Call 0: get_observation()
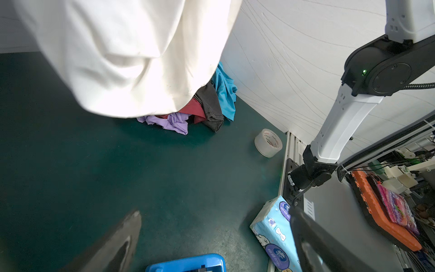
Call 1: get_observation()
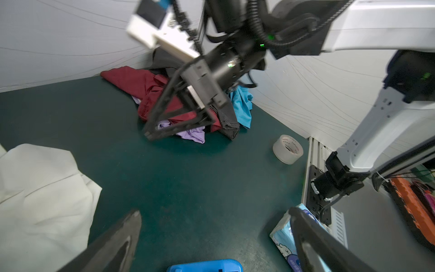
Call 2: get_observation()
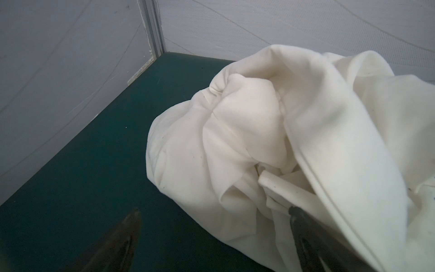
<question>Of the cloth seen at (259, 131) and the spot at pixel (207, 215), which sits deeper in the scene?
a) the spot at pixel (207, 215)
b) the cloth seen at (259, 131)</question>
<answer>a) the spot at pixel (207, 215)</answer>
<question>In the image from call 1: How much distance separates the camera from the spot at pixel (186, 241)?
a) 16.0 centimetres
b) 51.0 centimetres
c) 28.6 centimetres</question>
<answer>c) 28.6 centimetres</answer>
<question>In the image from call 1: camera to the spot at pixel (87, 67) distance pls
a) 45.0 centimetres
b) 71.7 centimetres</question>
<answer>a) 45.0 centimetres</answer>
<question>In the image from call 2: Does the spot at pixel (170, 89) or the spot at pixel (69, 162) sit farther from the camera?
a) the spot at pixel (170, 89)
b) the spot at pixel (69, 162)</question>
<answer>a) the spot at pixel (170, 89)</answer>
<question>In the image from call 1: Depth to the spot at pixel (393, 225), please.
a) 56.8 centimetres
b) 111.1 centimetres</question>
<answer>a) 56.8 centimetres</answer>
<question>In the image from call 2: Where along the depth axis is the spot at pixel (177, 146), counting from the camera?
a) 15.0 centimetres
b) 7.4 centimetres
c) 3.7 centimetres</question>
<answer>a) 15.0 centimetres</answer>
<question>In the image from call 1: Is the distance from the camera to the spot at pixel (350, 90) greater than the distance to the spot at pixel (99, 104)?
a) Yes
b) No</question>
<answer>a) Yes</answer>
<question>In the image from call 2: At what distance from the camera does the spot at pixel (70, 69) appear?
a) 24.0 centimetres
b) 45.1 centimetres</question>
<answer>a) 24.0 centimetres</answer>
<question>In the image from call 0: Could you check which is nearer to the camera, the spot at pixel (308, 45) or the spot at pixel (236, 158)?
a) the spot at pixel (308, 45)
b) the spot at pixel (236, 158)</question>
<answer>b) the spot at pixel (236, 158)</answer>
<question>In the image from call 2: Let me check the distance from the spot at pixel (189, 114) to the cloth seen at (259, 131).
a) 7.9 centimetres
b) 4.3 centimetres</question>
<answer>a) 7.9 centimetres</answer>
